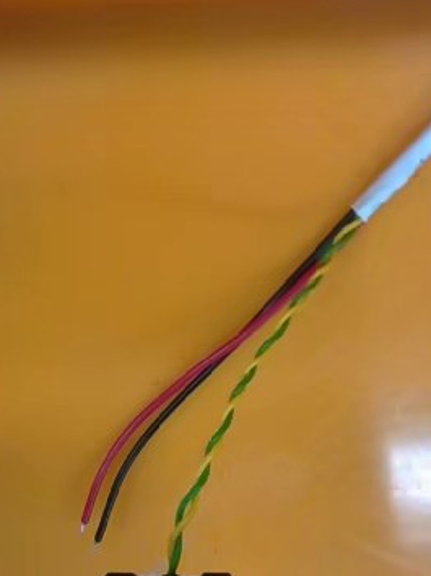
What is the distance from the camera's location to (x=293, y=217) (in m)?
0.14

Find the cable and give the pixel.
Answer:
(283, 314)

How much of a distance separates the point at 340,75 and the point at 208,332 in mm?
62

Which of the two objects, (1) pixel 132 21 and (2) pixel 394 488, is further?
(2) pixel 394 488

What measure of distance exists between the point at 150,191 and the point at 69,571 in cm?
10.8

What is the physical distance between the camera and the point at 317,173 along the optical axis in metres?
0.14

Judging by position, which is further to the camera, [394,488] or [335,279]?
[394,488]

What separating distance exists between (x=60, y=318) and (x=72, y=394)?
0.02 metres

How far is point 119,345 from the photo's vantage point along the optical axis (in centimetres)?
14.8

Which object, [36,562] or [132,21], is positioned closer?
[132,21]

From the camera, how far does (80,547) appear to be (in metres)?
0.17

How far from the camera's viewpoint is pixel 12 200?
0.439 ft

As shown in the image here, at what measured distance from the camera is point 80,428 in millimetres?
156

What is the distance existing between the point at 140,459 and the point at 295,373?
1.74 inches

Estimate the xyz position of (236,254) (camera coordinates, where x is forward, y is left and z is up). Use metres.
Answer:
(0.142, -0.005, 0.007)

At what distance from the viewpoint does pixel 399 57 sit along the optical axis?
0.426ft

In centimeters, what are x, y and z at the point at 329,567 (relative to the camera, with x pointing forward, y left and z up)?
(17.9, -3.1, -7.7)

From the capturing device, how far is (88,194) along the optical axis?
135 millimetres
